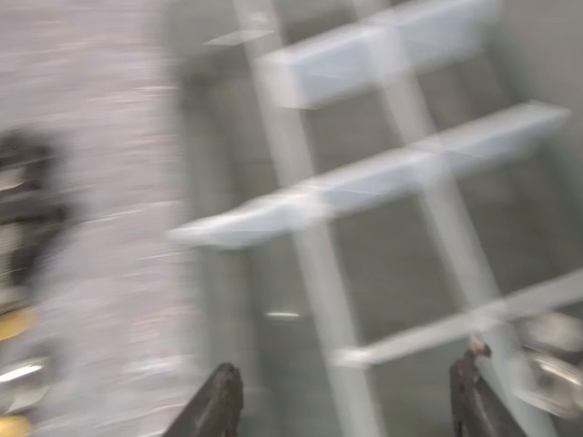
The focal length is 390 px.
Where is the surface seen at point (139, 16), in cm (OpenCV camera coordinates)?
(-12.2, -15.5, 31.5)

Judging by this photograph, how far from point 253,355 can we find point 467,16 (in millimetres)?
215

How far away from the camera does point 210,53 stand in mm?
283

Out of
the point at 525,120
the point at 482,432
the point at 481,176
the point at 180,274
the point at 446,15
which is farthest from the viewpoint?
the point at 180,274

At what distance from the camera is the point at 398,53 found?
0.215 metres

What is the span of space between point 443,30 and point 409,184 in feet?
0.285

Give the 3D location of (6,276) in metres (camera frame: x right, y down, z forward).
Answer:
(-0.169, 0.030, 0.264)

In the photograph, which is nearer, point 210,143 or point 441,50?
point 441,50

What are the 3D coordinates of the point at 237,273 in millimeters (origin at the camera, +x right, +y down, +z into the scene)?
(-30, 29, 244)

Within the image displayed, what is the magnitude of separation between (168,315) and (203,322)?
0.076 feet

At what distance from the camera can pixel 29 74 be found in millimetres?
327

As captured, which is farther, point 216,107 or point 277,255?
point 216,107

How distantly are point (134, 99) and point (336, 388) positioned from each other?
23.2 centimetres

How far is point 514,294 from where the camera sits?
20.0 centimetres

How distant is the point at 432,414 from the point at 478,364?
32 mm

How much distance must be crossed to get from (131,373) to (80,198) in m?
0.115

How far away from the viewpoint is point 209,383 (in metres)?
0.091

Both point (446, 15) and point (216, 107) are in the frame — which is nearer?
point (446, 15)

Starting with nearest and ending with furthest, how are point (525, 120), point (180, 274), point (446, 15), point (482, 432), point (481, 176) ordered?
point (482, 432) → point (525, 120) → point (446, 15) → point (481, 176) → point (180, 274)

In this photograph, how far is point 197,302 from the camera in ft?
0.817

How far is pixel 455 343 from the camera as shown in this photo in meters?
0.201

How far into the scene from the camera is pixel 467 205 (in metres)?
0.214

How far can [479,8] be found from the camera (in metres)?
0.193
